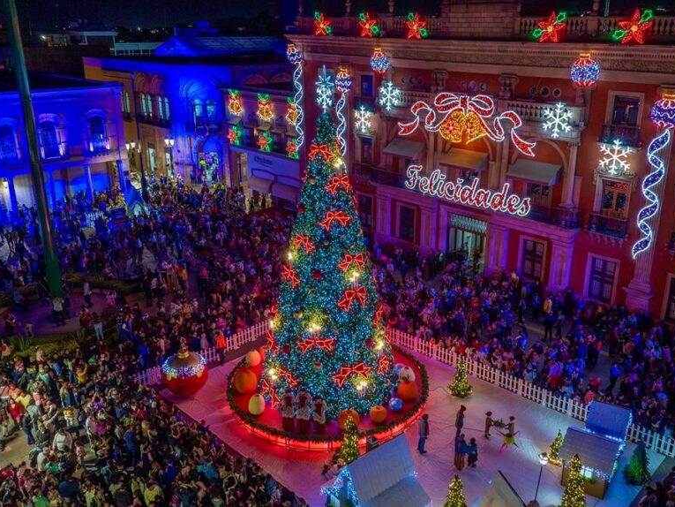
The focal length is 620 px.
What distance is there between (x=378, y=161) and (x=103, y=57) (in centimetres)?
3111

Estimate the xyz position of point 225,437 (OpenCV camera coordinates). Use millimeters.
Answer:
(-3123, 5143, 17362)

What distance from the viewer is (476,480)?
50.9 feet

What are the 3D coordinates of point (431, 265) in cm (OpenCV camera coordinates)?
(430, 55, 2808)

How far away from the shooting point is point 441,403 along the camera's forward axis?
18.7m

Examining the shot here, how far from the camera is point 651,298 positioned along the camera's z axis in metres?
22.2

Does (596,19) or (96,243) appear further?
(96,243)

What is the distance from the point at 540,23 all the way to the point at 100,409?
1982 centimetres

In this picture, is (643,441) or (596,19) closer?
(643,441)

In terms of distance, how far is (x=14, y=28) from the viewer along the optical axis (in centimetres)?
2139

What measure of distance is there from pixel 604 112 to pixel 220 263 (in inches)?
646

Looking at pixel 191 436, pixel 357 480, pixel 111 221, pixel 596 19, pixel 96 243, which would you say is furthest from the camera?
pixel 111 221

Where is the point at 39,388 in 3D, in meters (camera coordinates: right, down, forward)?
(-8.40, 3.80, 17.74)

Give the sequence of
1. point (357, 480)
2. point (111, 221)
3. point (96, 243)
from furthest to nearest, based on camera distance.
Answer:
point (111, 221) → point (96, 243) → point (357, 480)

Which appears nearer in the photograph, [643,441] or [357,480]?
[357,480]

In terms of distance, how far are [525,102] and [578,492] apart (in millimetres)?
16126

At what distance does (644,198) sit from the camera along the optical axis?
21643 millimetres

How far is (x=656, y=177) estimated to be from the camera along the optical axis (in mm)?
21058

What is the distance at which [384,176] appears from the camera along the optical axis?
29.8 meters

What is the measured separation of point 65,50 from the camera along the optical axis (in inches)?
2010

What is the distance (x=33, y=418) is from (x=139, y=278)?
10.3 m

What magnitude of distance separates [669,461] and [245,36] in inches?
1764

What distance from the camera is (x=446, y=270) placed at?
27.0 meters
